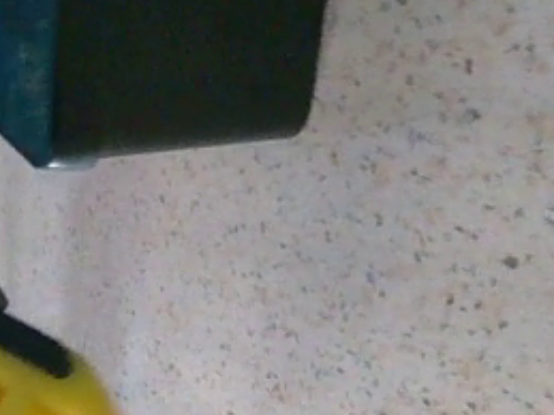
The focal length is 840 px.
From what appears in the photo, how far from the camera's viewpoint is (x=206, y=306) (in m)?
0.332

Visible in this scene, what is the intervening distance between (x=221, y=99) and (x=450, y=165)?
0.216 ft

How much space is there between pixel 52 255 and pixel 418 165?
29.7cm

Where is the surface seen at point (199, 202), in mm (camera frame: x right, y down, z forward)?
(-31, -2, 326)

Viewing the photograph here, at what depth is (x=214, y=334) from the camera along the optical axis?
0.329 m

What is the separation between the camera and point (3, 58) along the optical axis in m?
0.236

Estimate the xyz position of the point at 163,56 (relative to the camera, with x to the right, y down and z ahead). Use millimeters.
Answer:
(-30, -40, 223)

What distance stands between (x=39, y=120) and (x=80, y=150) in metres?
0.013

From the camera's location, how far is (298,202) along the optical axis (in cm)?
27.4

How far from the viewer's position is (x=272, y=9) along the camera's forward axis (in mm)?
239

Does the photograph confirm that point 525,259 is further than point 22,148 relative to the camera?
No

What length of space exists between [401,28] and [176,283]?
0.535ft

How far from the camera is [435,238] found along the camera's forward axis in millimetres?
227

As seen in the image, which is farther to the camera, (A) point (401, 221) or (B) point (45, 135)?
(A) point (401, 221)

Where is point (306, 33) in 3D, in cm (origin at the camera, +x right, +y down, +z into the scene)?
(0.8, -5.0, 24.9)

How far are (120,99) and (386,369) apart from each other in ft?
0.359

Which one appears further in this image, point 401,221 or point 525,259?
point 401,221

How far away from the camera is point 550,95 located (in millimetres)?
194

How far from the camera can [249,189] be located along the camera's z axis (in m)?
0.297

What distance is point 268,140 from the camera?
0.930 feet

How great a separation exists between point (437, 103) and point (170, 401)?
0.207 m
